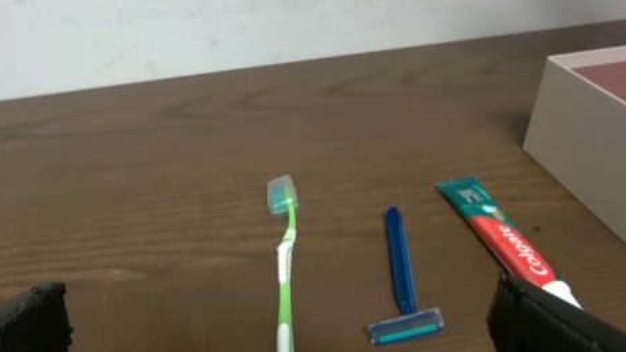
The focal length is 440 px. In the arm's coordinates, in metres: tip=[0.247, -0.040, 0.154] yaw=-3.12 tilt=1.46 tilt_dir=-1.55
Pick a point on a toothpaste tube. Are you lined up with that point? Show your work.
Toothpaste tube: at (463, 191)
Where the gripper would land if lowered vertically: below the image
Gap right in the image ~ 0.147 m
Gap up in the image ~ 0.215 m
Image right, in the arm's axes = (cos(yaw), sin(yaw)) = (cos(-3.12), sin(-3.12)) = (-1.000, -0.022)
Image up, in the arm's axes = (-sin(yaw), cos(yaw)) = (0.022, -1.000)
Move = gap right * image right + gap up * image up = 0.147 * (-1.000, -0.022) + 0.215 * (0.022, -1.000) = (-0.142, -0.218) m
New position = tip + move = (0.247, -0.040) + (-0.142, -0.218) = (0.105, -0.258) m
Length of the move = sqrt((-0.142)**2 + (-0.218)**2) = 0.260 m
Lined up (within 0.02 m)? 0.260 >= 0.02, so no
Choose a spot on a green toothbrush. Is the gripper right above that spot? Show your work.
Green toothbrush: at (281, 187)
Where the gripper would land if lowered vertically: below the image
Gap right in the image ~ 0.003 m
Gap up in the image ~ 0.235 m
Image right, in the arm's axes = (cos(yaw), sin(yaw)) = (cos(-3.12), sin(-3.12)) = (-1.000, -0.022)
Image up, in the arm's axes = (-sin(yaw), cos(yaw)) = (0.022, -1.000)
Move = gap right * image right + gap up * image up = 0.003 * (-1.000, -0.022) + 0.235 * (0.022, -1.000) = (0.002, -0.235) m
New position = tip + move = (0.247, -0.040) + (0.002, -0.235) = (0.249, -0.275) m
Length of the move = sqrt(0.002**2 + (-0.235)**2) = 0.235 m
Lined up (within 0.02 m)? 0.235 >= 0.02, so no
